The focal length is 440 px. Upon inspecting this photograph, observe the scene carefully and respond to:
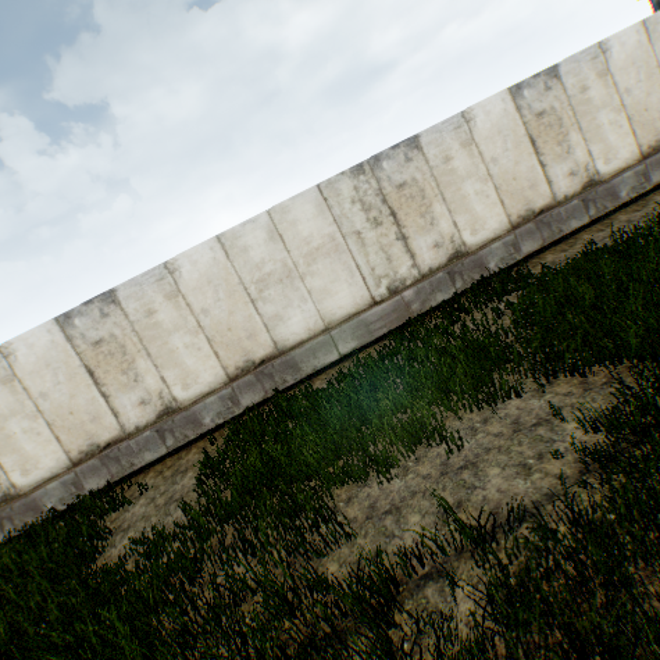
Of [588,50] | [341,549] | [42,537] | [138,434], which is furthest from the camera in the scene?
[588,50]

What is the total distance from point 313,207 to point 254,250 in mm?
1571

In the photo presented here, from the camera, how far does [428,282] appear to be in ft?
33.7

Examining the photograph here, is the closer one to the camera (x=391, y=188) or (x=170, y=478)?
(x=170, y=478)

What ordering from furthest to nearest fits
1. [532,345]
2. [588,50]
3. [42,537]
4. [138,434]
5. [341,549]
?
[588,50] > [138,434] > [42,537] > [532,345] > [341,549]

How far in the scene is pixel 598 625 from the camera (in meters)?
3.19

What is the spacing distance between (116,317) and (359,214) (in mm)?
5618

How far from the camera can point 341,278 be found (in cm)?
983

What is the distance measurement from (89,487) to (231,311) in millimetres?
4745

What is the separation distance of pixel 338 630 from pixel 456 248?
811 cm

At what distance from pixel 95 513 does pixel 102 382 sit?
246cm

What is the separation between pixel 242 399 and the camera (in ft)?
32.0

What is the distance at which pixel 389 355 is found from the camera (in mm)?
9047

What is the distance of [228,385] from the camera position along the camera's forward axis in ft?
31.6

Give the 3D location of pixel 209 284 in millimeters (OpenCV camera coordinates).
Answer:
(-2586, -1000, 9180)

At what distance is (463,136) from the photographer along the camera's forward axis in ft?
32.5

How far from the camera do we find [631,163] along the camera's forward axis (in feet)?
36.0

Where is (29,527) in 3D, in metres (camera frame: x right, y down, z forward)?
(-5.99, 3.89, 8.72)

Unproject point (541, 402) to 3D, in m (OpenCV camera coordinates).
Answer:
(2.58, 0.85, 5.89)

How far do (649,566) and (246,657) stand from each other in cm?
317

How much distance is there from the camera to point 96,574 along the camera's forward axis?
6.12m

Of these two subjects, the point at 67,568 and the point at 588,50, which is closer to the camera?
the point at 67,568

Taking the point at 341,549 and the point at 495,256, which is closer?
the point at 341,549
